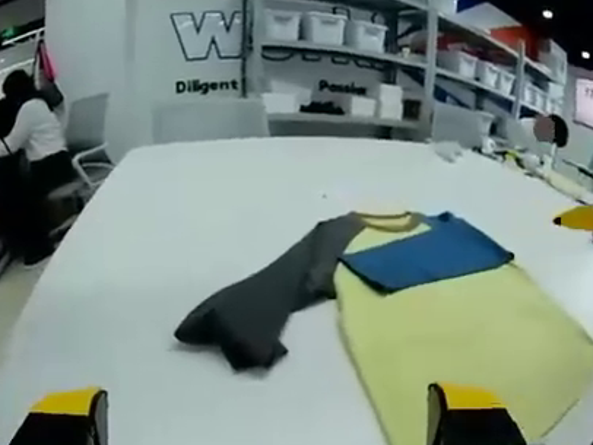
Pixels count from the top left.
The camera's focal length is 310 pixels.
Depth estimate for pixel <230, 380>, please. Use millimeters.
232

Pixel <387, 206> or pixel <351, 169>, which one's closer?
pixel <387, 206>

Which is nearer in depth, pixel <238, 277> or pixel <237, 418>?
pixel <237, 418>

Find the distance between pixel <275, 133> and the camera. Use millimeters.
2643

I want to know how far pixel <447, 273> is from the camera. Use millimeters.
391

